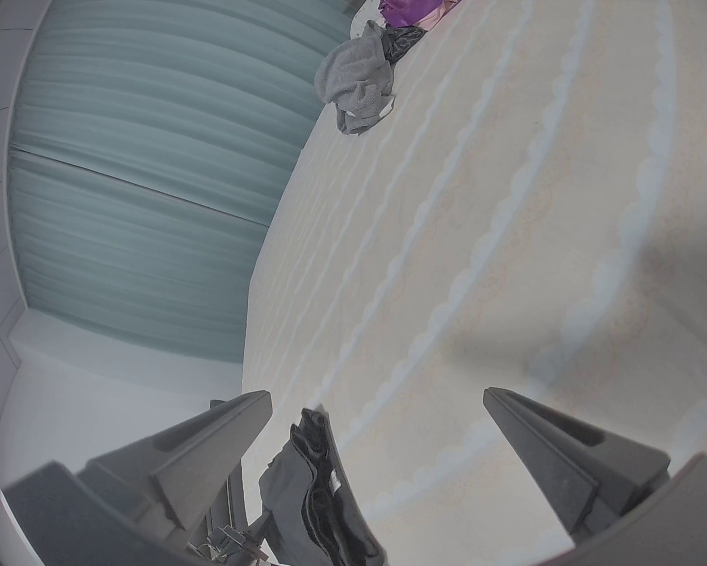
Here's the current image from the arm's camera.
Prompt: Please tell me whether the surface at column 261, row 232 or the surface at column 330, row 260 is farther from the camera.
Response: The surface at column 261, row 232.

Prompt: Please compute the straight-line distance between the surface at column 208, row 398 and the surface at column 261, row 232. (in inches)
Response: 66.1 inches.

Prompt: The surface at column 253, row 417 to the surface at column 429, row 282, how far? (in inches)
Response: 5.9 inches.

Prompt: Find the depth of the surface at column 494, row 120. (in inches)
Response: 5.8 inches.

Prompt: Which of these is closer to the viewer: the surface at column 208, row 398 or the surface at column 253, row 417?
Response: The surface at column 253, row 417.

